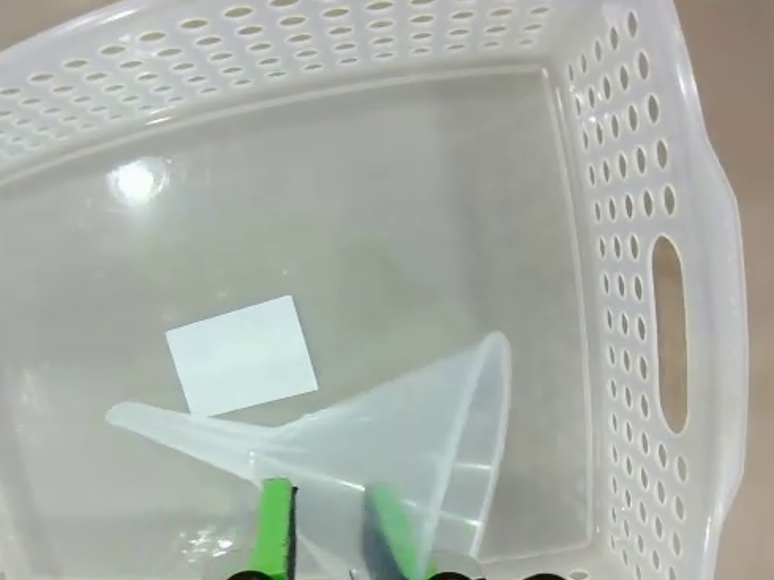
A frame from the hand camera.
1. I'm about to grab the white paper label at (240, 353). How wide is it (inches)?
1.4 in.
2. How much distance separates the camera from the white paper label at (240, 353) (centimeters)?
21.2 cm.
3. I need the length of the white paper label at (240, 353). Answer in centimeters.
5.1 cm.
